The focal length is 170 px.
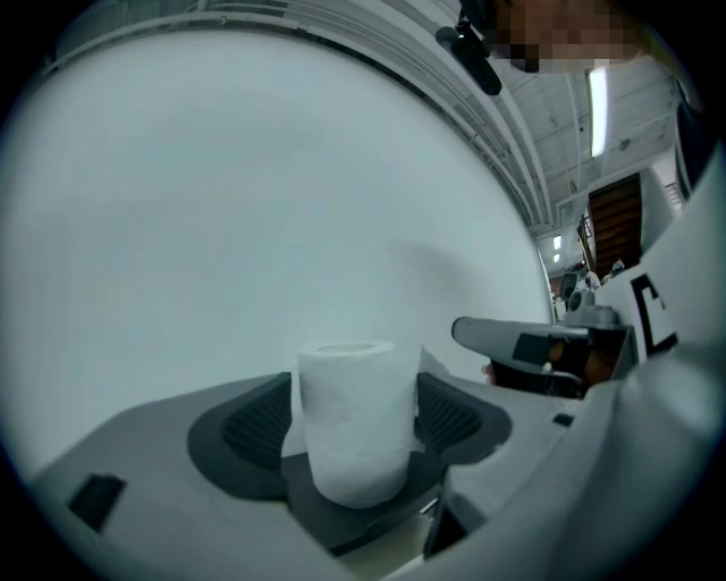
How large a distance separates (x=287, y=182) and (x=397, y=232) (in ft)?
0.526

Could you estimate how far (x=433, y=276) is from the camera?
262mm

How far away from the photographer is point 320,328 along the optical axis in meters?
0.157

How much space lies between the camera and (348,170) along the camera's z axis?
8.67 inches

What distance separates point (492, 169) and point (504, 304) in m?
1.865

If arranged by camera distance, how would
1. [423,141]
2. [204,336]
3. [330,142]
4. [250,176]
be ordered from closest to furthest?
1. [204,336]
2. [250,176]
3. [330,142]
4. [423,141]

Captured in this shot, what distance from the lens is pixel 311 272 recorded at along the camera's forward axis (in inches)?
6.46

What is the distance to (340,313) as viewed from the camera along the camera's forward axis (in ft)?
0.560

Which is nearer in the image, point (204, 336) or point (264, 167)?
point (204, 336)

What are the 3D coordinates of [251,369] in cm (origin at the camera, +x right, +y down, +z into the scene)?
(-9.2, 6.5, 12.0)

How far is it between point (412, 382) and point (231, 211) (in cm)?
20.2

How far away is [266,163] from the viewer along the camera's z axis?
0.520ft

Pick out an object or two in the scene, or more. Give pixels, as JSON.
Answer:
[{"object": "holder", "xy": [353, 522]}]

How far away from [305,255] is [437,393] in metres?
0.156

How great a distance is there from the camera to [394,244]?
231mm

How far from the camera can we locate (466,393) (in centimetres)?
5.4

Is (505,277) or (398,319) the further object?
(505,277)

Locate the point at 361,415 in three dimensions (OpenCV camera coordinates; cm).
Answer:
(-0.1, 5.7, 6.8)
